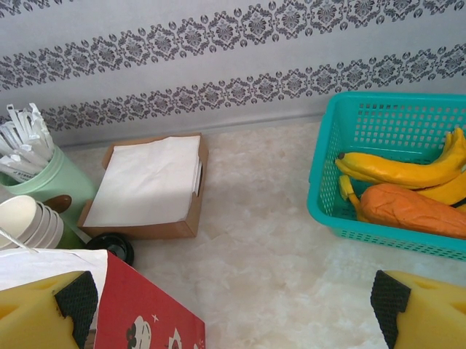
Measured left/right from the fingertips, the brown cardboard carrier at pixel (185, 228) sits 7.9 centimetres to the left.
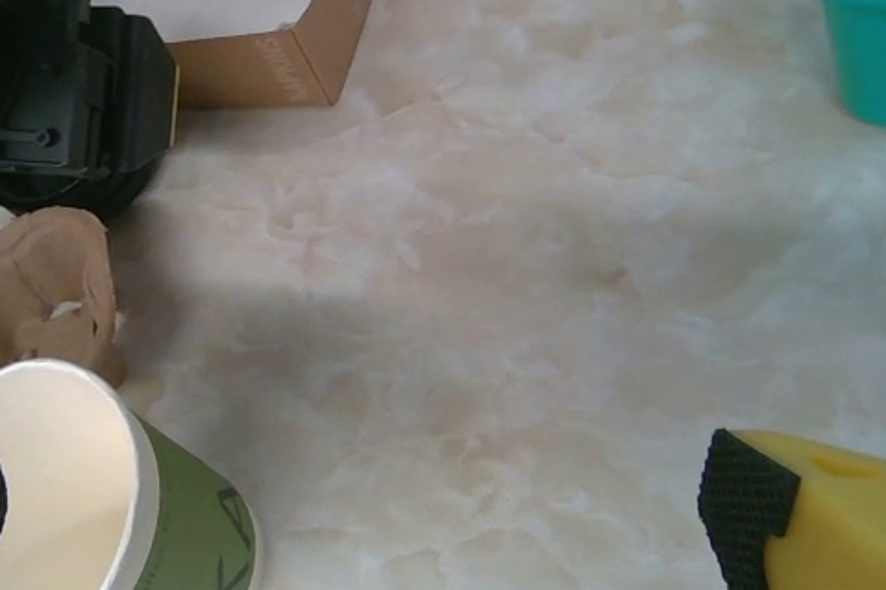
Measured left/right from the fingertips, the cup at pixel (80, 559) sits 9.1 centimetres to the left.
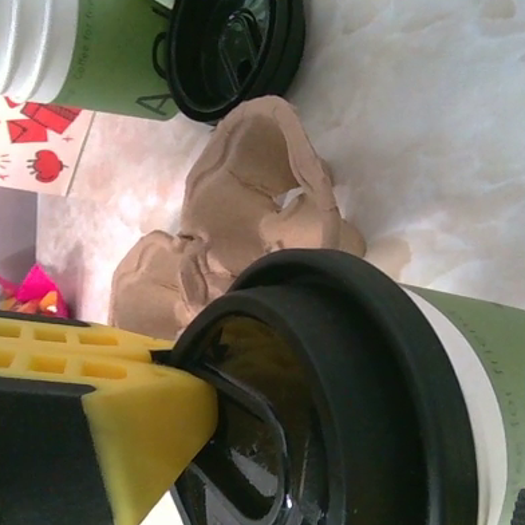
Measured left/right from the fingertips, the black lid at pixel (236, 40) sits 1.0 centimetres to the left.
